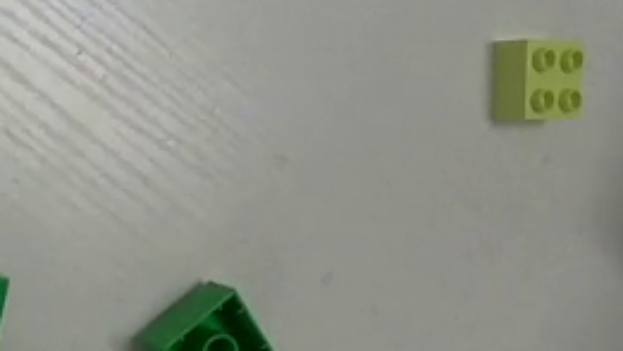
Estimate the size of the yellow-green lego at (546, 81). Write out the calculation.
Actual size ~ 3.7 cm
Opposite edges: (492, 81), (581, 81)
Apparent size = 581 - 492 = 89 px
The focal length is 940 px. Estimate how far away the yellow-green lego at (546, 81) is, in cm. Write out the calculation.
Depth = focal length * actual size / apparent size = 940 * 3.7 / 89 = 39.1 cm
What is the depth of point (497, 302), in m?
0.41
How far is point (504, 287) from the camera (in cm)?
40.6
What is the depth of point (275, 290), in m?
0.34
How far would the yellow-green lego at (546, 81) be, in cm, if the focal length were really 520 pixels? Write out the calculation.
Depth = focal length * actual size / apparent size = 520 * 3.7 / 89 = 21.6 cm
